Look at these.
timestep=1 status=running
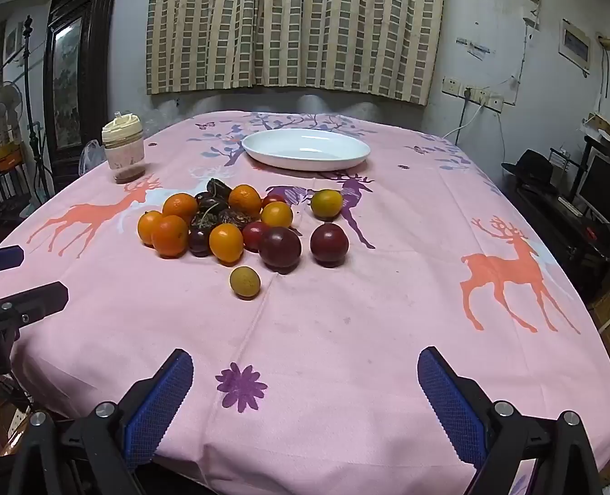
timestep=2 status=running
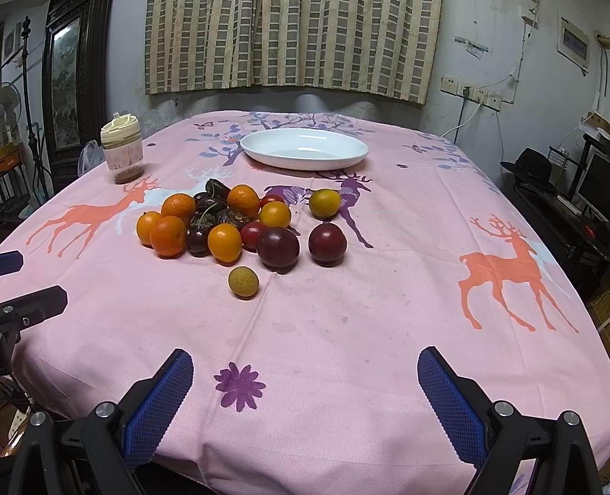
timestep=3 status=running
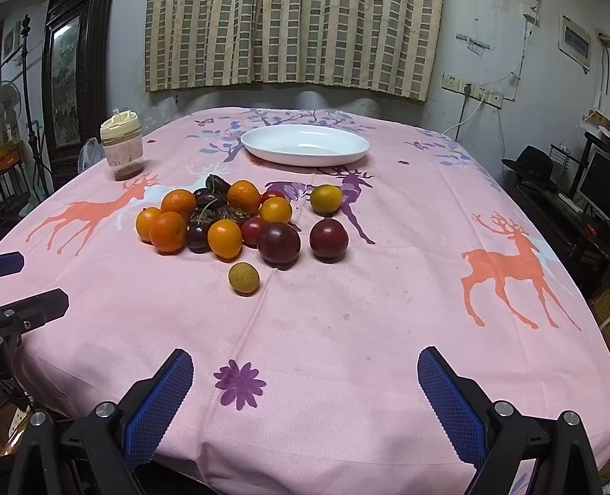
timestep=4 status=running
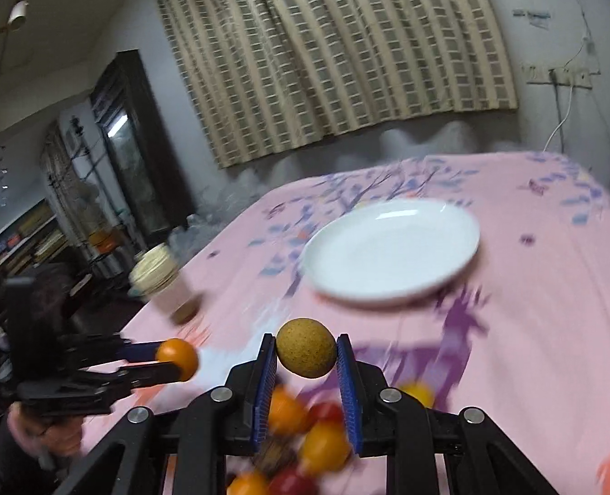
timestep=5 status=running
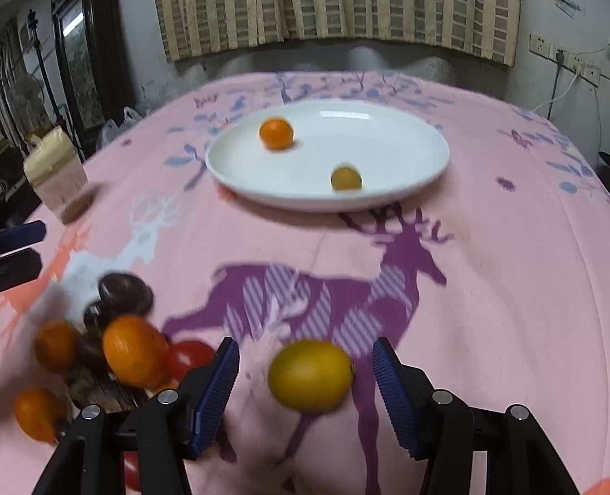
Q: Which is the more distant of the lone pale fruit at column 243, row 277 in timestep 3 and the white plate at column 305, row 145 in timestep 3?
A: the white plate
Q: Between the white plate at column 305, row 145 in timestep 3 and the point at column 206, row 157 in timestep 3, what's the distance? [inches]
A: approximately 8.3 inches
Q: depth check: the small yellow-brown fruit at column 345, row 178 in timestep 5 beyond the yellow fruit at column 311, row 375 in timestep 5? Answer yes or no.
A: yes
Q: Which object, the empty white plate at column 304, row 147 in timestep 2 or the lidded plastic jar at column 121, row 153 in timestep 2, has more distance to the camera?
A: the empty white plate
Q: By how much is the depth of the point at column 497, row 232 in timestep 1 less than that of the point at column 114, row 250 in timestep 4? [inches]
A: 83.2 inches
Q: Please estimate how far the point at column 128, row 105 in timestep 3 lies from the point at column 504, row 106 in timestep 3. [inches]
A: approximately 83.2 inches
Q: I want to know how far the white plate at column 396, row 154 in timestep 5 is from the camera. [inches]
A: approximately 11.4 inches
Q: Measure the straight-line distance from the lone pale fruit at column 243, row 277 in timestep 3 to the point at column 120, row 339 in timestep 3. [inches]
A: approximately 4.5 inches
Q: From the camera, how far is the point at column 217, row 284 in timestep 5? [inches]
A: approximately 7.5 inches
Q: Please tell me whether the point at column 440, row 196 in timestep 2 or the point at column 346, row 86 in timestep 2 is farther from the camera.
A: the point at column 346, row 86 in timestep 2
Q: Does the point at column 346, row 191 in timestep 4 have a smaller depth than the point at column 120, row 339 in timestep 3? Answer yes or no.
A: no
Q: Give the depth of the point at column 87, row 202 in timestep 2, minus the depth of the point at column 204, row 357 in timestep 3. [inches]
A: 8.4 inches
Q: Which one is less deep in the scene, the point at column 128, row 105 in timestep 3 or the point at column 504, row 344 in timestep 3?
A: the point at column 504, row 344 in timestep 3
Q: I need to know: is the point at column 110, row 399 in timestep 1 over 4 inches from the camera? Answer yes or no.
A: yes
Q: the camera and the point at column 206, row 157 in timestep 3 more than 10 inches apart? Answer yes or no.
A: yes
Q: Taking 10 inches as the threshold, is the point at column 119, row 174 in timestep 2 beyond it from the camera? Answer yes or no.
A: yes
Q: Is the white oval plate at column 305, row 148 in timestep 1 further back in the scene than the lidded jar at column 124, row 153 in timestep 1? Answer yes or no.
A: yes
